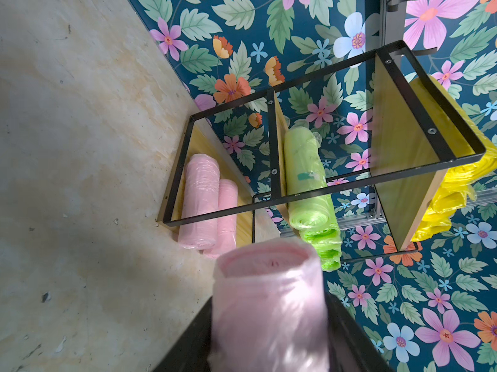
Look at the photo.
Input: If a vertical crop line were drawn between the light green roll at (310, 211) and the pale pink roll at (202, 173), which side, left or right, should you keep to retain the pale pink roll at (202, 173)?
Output: left
Input: If this image were projected onto a thin screen and watched from in front of the screen, would the light green roll at (310, 211) appear to the left or right of the pale pink roll at (202, 173)?
Output: right
